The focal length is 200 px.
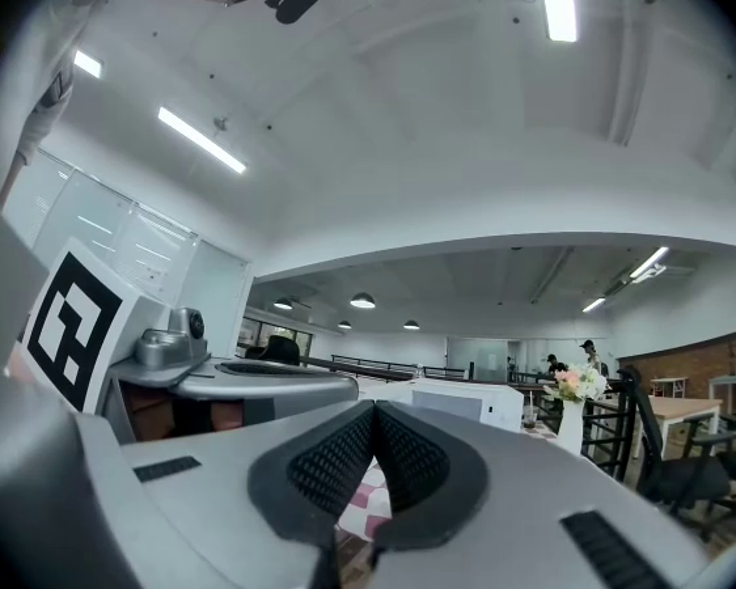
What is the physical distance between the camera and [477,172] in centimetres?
178.2

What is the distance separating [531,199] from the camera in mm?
1399

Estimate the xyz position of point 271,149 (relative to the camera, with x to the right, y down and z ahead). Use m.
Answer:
(-1.476, -2.207, 2.512)

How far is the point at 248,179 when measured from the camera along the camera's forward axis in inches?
114.97

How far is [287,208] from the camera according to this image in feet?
11.814

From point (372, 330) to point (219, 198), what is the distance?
5162 mm

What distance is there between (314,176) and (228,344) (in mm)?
3091

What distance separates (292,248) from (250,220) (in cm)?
117.3

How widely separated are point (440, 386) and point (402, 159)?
2.819 metres

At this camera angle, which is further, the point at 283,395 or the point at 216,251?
the point at 216,251

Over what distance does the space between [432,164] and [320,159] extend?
1671 millimetres

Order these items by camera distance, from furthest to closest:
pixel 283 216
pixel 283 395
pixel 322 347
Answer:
pixel 322 347
pixel 283 216
pixel 283 395

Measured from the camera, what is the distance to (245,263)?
320.5 centimetres

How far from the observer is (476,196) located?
1703 mm

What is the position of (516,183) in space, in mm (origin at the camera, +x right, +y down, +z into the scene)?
(1433, -1115, 1514)

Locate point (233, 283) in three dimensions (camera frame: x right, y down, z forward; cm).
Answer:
(-227.7, -21.1, 302.7)

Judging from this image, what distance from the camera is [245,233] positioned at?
321.1 cm

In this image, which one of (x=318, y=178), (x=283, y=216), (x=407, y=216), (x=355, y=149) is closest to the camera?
(x=407, y=216)

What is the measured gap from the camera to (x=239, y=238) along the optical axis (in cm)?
310.6

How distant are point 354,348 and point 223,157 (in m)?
5.470

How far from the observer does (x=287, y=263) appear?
2.940 m

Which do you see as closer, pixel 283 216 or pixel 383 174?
pixel 383 174

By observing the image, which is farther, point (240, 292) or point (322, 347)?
point (322, 347)
